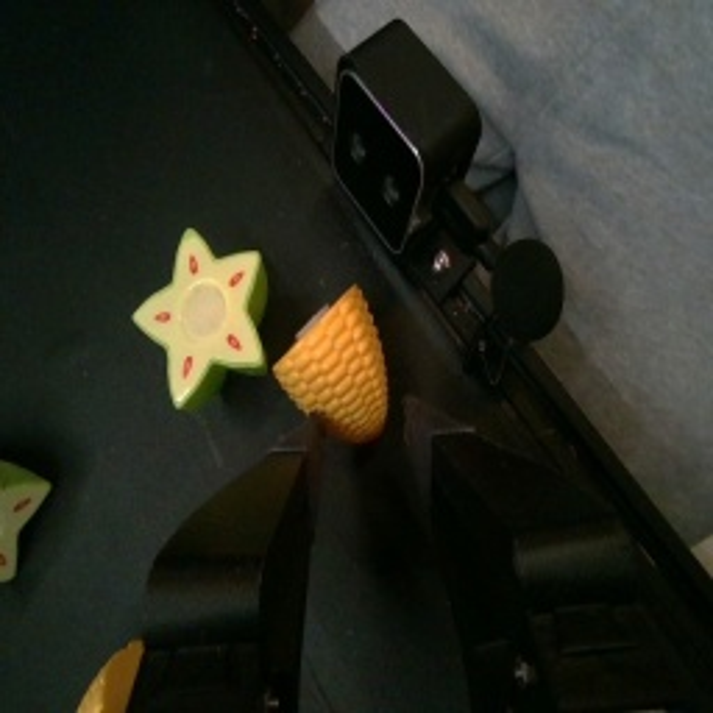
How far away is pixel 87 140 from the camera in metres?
0.21

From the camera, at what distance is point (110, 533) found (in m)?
0.18

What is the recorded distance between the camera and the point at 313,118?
203mm

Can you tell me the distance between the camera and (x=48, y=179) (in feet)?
0.69

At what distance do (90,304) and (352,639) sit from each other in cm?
15.9

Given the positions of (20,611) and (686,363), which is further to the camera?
(686,363)

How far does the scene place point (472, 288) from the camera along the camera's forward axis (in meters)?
0.18

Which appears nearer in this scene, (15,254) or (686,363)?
(15,254)

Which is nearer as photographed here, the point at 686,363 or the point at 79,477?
the point at 79,477

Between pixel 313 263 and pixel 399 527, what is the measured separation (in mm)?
91

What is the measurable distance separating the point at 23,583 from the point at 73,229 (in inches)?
4.67

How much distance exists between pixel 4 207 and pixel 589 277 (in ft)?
1.19

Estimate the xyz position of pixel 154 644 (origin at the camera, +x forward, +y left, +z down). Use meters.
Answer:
(0.068, 0.032, 0.034)

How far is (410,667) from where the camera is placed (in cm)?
16.5

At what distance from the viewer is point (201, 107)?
8.24 inches

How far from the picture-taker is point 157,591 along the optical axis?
0.07m

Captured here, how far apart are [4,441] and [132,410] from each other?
58mm

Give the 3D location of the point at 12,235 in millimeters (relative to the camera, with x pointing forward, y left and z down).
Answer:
(206, 165, -45)

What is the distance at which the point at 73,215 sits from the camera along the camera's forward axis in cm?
20.5

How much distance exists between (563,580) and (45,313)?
22.2cm

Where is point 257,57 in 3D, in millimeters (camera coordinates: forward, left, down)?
(212, 49, -111)
